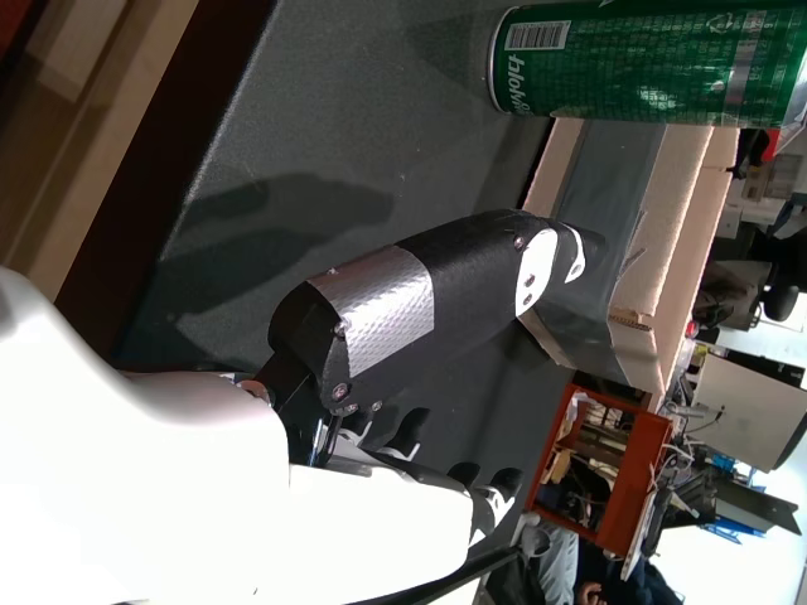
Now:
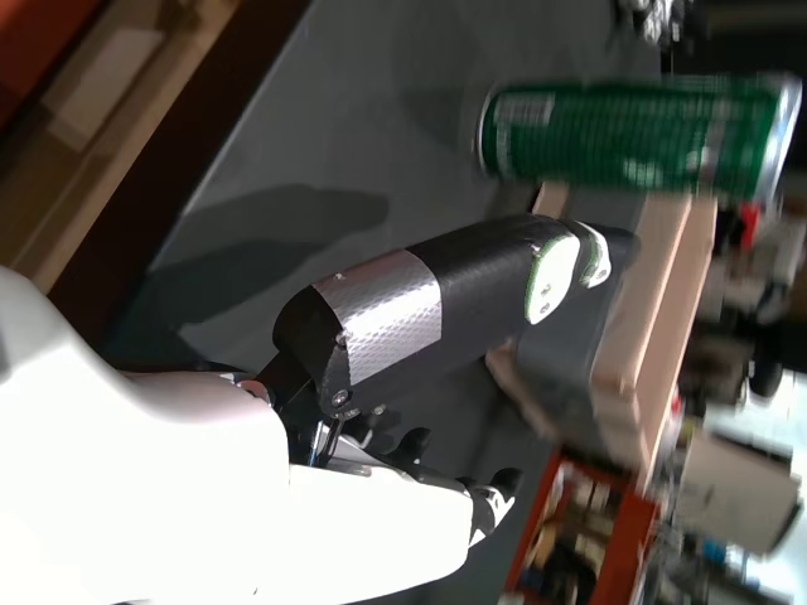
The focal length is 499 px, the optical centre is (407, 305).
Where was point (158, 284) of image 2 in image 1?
[170, 275]
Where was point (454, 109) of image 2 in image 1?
[464, 40]
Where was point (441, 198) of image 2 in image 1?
[454, 142]
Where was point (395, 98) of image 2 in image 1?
[400, 37]
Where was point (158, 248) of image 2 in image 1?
[165, 238]
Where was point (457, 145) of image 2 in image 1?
[468, 81]
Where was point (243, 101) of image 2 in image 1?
[237, 64]
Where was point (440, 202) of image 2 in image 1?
[453, 146]
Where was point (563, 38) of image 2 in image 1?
out of view
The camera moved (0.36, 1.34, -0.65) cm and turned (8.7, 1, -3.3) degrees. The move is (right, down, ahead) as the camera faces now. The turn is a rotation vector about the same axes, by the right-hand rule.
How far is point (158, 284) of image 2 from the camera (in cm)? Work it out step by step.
In image 1: (170, 275)
Lens distortion: small
With the camera's turn undone = (170, 275) rotated by (-8.7, -1, 3.3) degrees = (159, 337)
Shift in y = 337 - 284 = 53 px
Pixels from centre = 337 - 305 = 32 px
Depth = (focal length × move down - pixels from centre × move ahead) / shift = (499 × 1.34 - 32 × (-0.65)) / 53 = (668.66 - (-20.8)) / 53 = 689.46 / 53 = 13.0 cm
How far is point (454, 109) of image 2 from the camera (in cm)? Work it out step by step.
In image 1: (464, 40)
Lens distortion: small
With the camera's turn undone = (464, 40) rotated by (-8.7, -1, 3.3) degrees = (464, 134)
Shift in y = 134 - 109 = 25 px
Pixels from centre = 134 - 305 = -171 px
Depth = (focal length × move down - pixels from centre × move ahead) / shift = (499 × 1.34 - (-171) × (-0.65)) / 25 = (668.66 - 111.15) / 25 = 557.51 / 25 = 22.3 cm
